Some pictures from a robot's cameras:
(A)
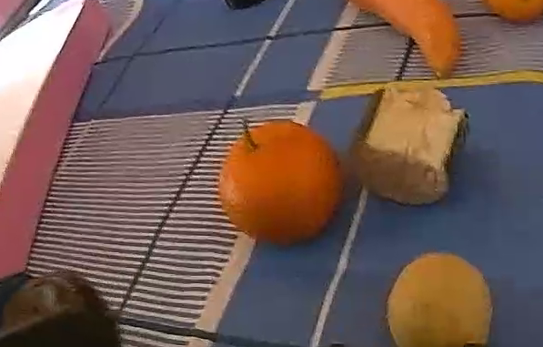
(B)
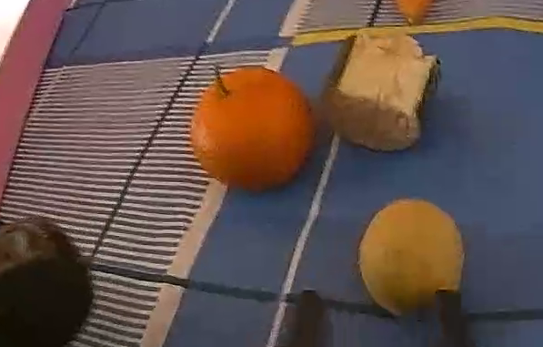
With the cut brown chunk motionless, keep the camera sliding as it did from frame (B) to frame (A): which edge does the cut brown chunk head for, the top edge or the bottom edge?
the bottom edge
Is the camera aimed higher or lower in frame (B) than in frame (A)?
lower
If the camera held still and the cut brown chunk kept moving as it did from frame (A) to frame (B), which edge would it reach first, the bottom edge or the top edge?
the top edge
